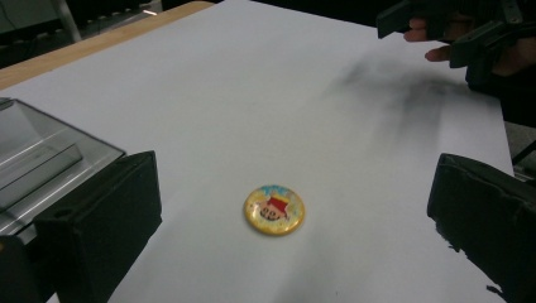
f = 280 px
width (the round badge at pixel <274, 210>)	4.4 cm.
